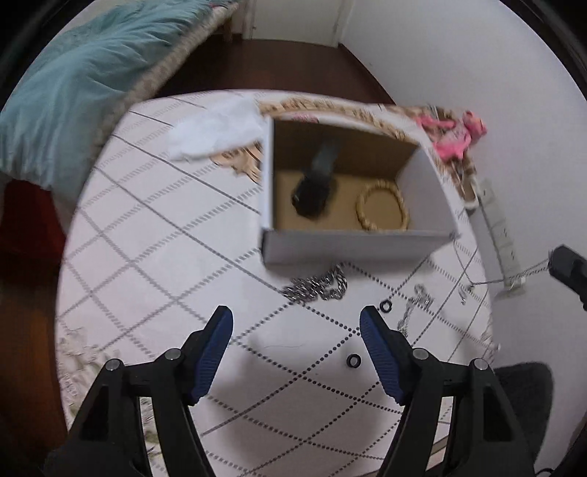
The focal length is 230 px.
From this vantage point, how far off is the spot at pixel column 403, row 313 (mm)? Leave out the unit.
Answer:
205
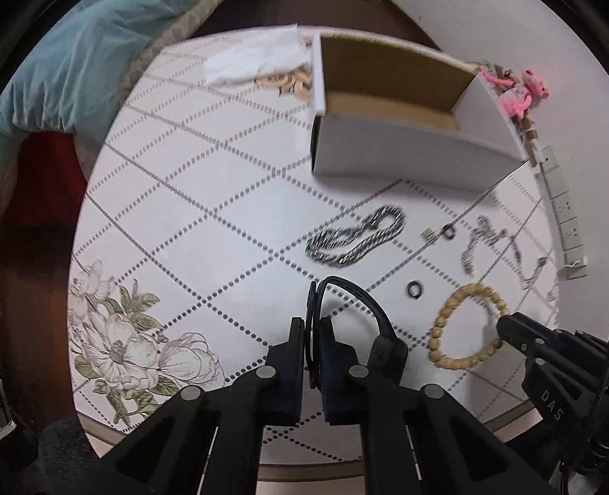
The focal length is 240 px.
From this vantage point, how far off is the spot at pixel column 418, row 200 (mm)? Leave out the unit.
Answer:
189
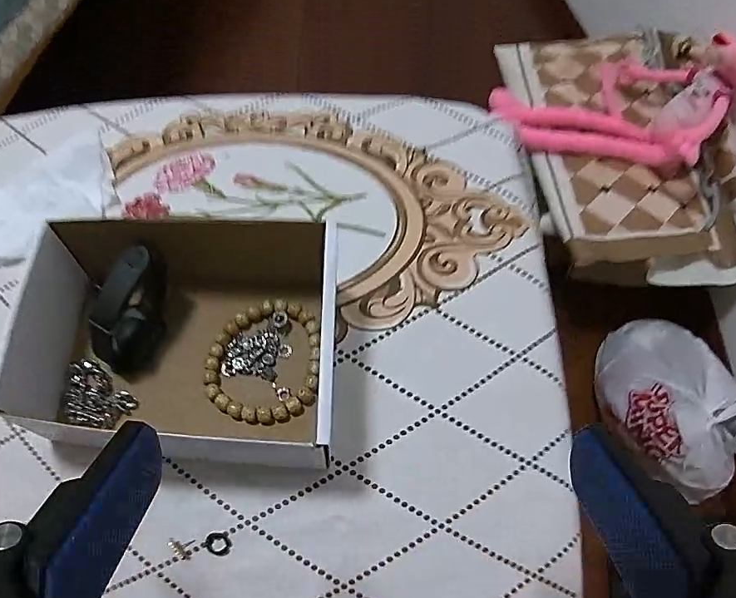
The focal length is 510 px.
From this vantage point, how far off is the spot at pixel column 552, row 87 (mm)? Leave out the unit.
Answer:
766
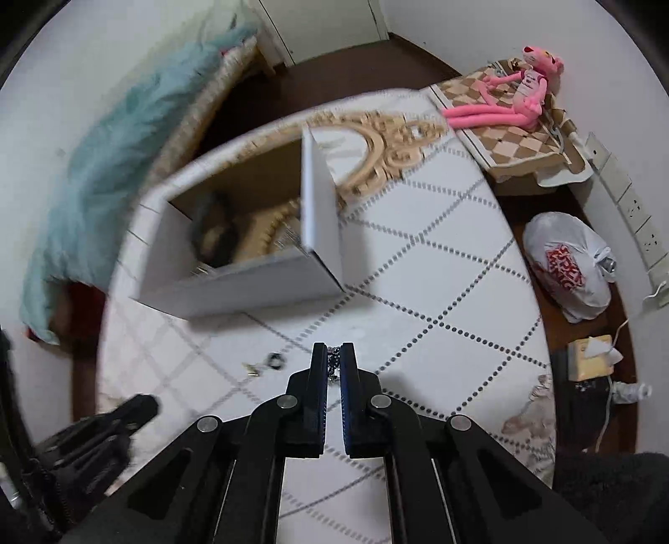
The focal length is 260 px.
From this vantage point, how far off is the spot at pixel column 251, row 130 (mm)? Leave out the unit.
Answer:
1222
